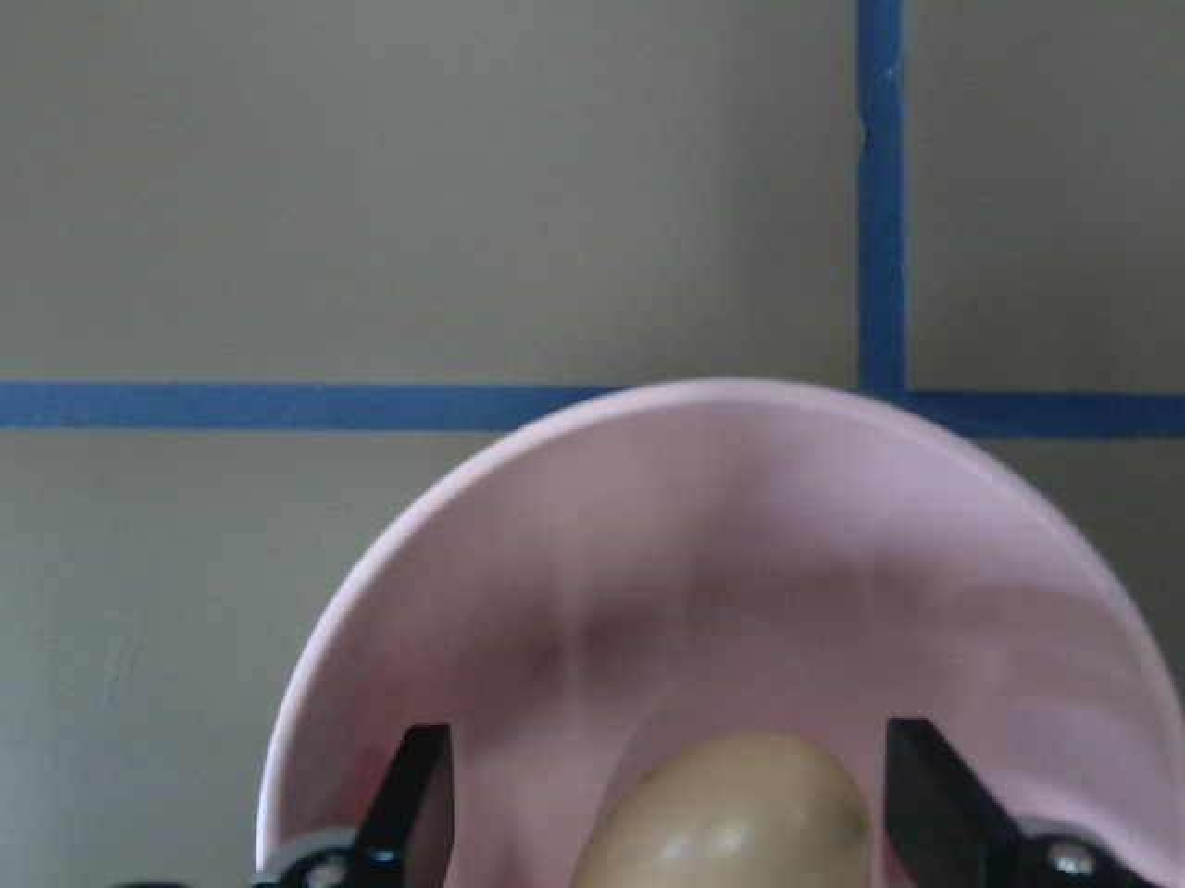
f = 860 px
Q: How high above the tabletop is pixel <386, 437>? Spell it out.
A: zero millimetres
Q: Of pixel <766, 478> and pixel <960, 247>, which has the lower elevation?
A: pixel <960, 247>
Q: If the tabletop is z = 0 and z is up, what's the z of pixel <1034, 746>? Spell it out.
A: fifteen millimetres
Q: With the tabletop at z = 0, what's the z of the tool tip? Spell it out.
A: sixteen millimetres
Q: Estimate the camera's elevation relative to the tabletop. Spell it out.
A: one hundred seventy-eight millimetres
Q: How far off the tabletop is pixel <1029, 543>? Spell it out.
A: twenty-three millimetres
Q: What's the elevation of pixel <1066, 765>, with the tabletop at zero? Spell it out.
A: eighteen millimetres
